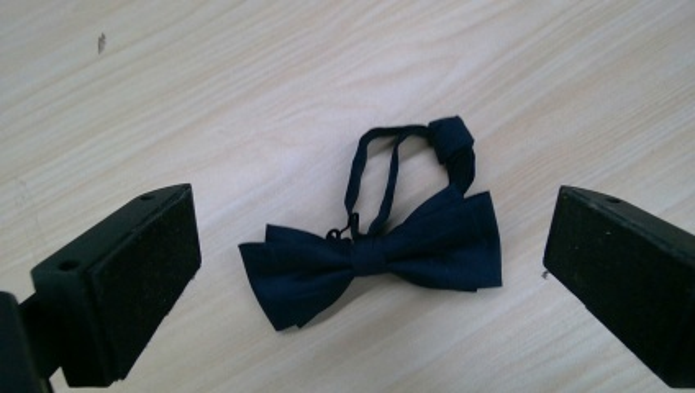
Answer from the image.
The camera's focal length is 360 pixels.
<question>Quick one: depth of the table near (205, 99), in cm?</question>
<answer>22 centimeters.</answer>
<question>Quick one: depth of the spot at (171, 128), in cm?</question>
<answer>22 centimeters.</answer>
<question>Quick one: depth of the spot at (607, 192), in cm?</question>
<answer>19 centimeters.</answer>
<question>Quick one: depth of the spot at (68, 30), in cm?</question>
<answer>25 centimeters.</answer>
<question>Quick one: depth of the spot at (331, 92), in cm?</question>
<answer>22 centimeters.</answer>
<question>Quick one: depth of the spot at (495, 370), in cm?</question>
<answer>17 centimeters.</answer>
